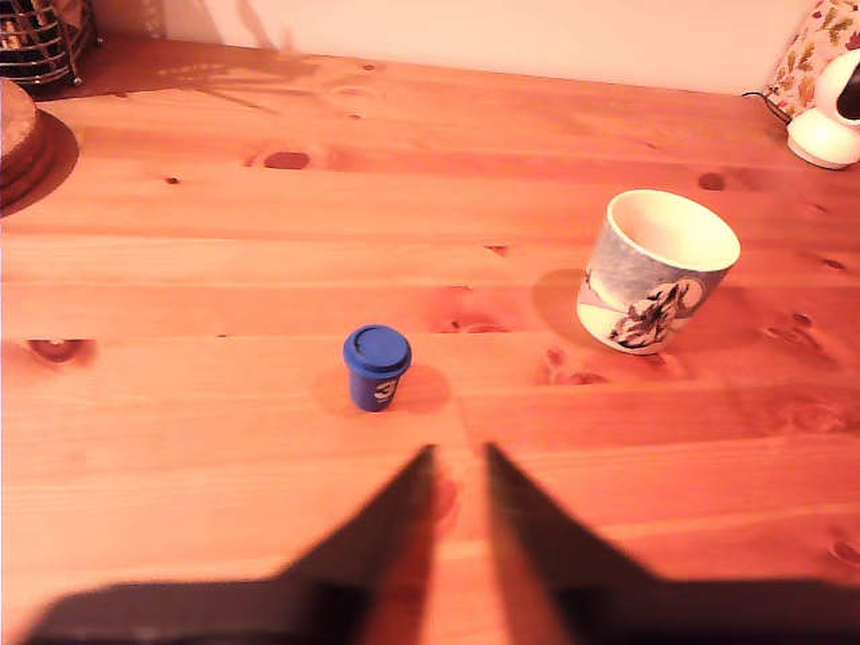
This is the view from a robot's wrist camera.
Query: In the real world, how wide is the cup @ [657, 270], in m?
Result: Somewhere near 0.074 metres.
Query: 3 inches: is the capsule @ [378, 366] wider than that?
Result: No
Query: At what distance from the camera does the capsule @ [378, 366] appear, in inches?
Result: It's roughly 12.2 inches from the lens.
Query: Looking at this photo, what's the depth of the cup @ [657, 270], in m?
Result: Looks like 0.358 metres.
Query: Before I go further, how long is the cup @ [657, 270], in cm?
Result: Best guess, 11.2 centimetres.
